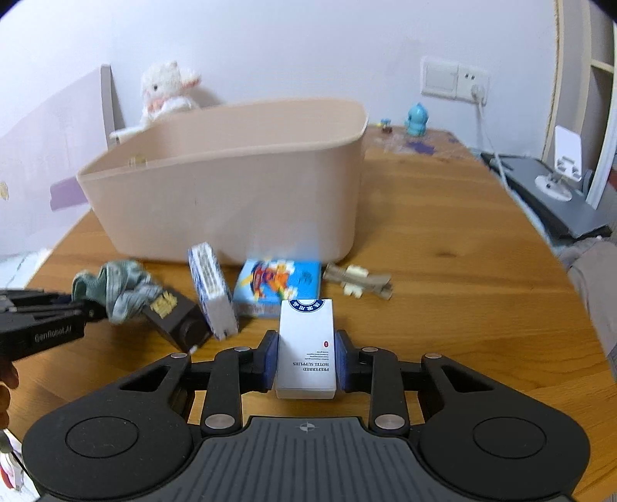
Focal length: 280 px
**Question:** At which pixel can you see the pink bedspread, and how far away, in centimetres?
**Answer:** not found

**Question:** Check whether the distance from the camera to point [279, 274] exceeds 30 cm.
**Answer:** no

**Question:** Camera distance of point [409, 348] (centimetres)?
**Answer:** about 19.6 cm

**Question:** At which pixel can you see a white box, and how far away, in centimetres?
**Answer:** [306, 340], 14.1 cm

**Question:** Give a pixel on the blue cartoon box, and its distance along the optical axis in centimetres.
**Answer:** [279, 281], 22.4 cm

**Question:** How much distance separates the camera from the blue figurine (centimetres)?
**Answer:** about 52.7 cm

